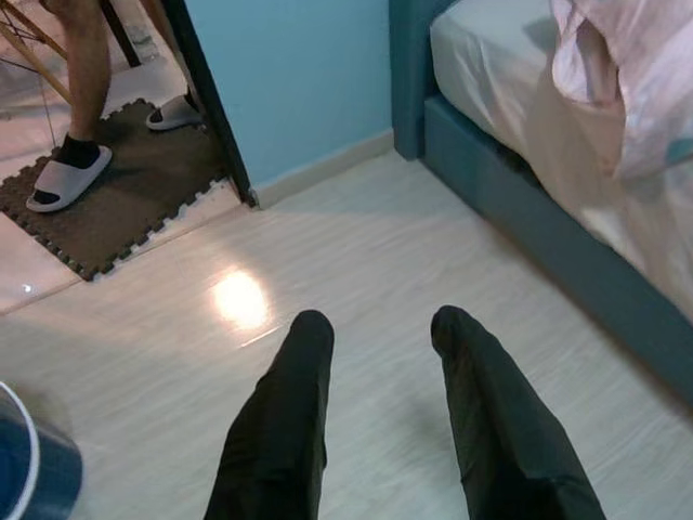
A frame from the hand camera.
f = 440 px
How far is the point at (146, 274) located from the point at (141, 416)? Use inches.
~13.4 inches
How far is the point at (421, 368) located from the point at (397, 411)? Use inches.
~3.6 inches
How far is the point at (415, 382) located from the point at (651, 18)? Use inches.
~25.3 inches
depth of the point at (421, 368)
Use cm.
The depth is 83.3 centimeters.
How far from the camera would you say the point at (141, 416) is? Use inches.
I'd estimate 33.6 inches.
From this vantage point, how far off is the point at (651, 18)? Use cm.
Around 52.6 centimeters.
